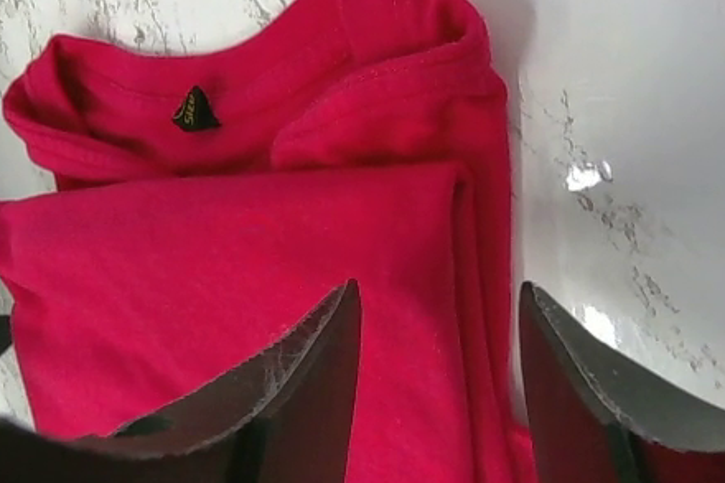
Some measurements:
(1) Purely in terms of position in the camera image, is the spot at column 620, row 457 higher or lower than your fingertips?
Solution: lower
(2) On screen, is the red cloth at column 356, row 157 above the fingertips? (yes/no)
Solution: yes
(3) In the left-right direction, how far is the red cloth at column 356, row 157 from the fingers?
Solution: left by 2.2 cm
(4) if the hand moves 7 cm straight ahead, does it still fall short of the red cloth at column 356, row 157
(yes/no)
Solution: no
